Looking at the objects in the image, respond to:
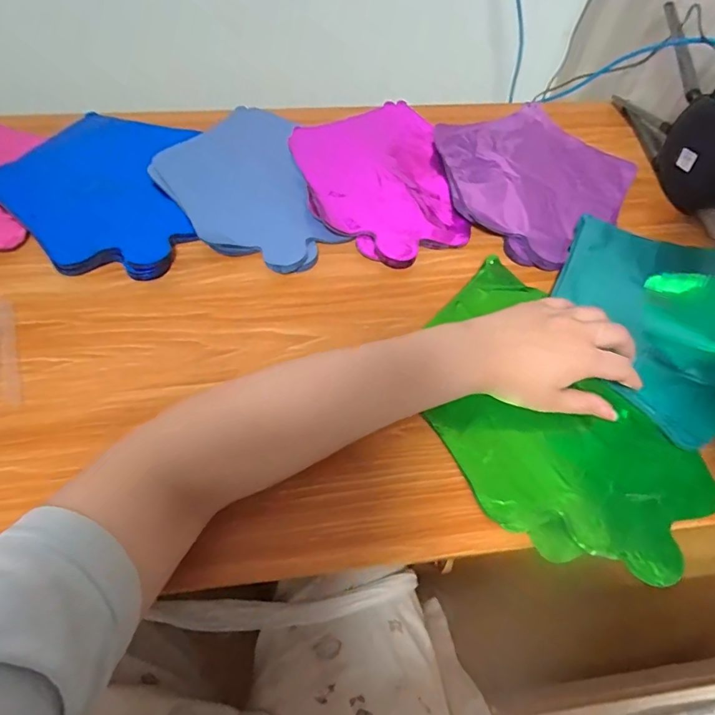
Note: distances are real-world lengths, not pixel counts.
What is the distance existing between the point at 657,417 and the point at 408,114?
18.25 inches

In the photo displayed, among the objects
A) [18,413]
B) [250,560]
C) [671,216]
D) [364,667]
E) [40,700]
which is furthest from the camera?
[671,216]

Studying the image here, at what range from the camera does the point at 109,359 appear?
1.338ft

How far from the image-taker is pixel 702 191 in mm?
510

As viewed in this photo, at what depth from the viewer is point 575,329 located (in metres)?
0.36

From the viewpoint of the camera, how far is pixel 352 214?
49.4cm

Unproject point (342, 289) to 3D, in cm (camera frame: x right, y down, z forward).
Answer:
(-1.6, -7.0, 47.3)

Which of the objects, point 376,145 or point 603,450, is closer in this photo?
point 603,450

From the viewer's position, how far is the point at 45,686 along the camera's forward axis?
20.4cm

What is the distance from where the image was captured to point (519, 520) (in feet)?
1.16

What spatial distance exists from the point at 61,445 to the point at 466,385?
0.33 meters

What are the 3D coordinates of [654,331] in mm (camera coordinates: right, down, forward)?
(281, -24, 435)

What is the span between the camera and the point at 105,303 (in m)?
0.44

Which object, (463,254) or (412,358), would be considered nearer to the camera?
(412,358)

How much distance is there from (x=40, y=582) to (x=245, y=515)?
13.8 cm

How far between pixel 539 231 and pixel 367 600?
1.469ft

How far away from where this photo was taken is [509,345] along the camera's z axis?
350mm

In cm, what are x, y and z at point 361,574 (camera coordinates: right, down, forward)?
(0.5, 25.0, 52.9)

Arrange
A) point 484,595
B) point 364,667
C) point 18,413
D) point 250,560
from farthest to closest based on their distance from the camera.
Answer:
point 484,595 > point 364,667 > point 18,413 > point 250,560

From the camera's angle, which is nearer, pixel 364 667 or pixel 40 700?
pixel 40 700

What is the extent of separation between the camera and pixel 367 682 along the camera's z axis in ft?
1.50

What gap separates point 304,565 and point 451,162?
0.47 m

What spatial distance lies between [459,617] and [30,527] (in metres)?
1.16
